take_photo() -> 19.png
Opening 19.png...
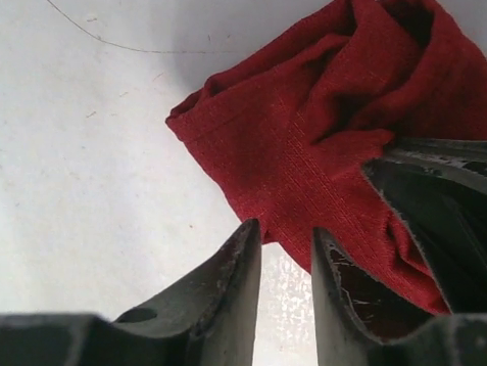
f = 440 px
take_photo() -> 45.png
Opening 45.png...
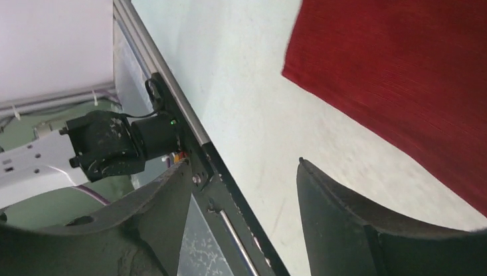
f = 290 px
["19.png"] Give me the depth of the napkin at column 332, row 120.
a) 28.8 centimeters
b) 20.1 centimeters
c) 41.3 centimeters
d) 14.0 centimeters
d
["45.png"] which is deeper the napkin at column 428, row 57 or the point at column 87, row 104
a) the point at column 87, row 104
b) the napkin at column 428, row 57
a
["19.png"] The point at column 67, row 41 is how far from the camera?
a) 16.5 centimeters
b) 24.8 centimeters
a
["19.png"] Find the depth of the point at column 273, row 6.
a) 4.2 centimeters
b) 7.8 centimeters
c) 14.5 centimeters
c
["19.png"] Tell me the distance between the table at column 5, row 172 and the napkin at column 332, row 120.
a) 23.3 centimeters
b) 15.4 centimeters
b
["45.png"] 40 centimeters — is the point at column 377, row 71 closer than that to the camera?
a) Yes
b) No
a
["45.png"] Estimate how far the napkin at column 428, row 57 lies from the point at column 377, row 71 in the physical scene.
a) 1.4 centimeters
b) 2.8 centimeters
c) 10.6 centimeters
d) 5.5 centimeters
b
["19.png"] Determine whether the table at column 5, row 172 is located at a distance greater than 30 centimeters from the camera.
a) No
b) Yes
a
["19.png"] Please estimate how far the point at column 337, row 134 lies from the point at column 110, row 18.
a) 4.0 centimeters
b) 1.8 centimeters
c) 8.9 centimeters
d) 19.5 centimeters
c
